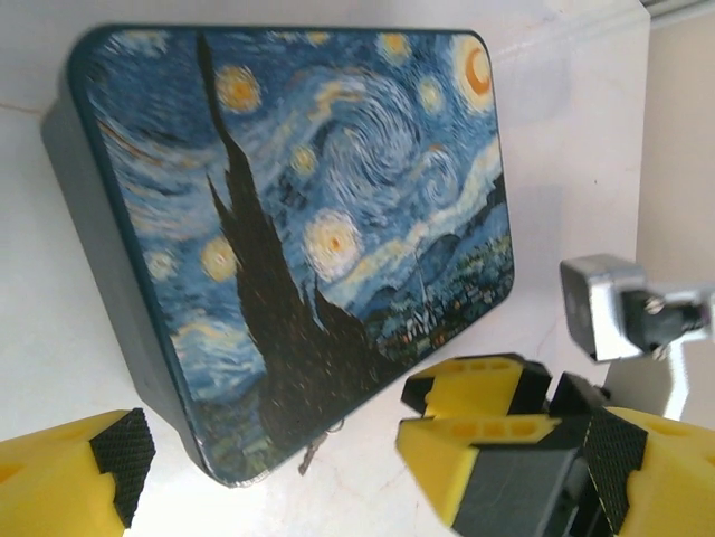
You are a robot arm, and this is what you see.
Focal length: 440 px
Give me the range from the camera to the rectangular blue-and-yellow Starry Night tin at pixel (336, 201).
14.7 cm
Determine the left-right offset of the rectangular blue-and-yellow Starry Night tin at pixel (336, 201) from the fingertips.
left: 0.9 cm
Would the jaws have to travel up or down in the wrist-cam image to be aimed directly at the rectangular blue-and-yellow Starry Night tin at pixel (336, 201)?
up
